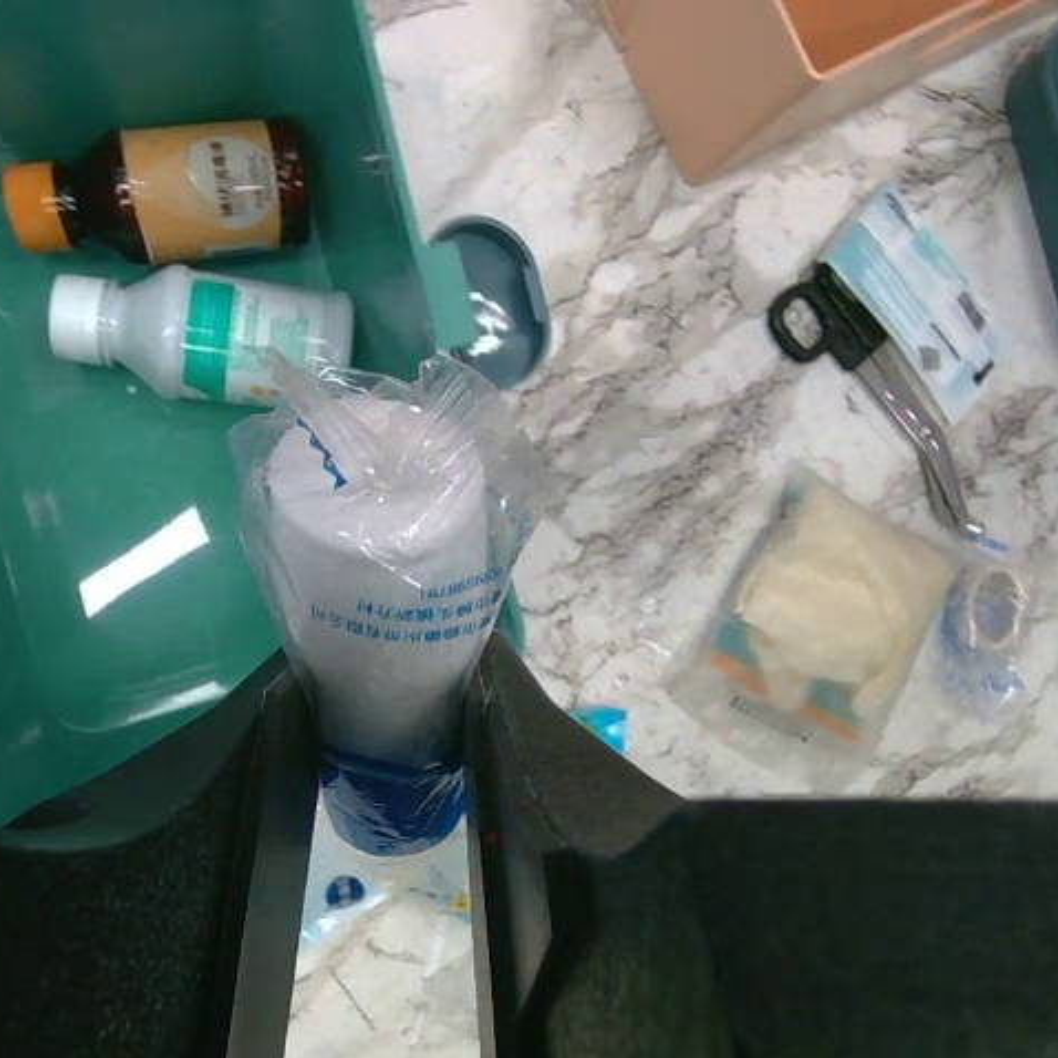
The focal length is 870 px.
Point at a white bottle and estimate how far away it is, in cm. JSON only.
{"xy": [198, 333], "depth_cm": 28.5}
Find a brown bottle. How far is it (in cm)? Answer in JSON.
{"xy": [178, 193], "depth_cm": 28.5}
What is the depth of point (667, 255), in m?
0.37
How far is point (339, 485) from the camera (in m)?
0.10
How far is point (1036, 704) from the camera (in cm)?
40.3
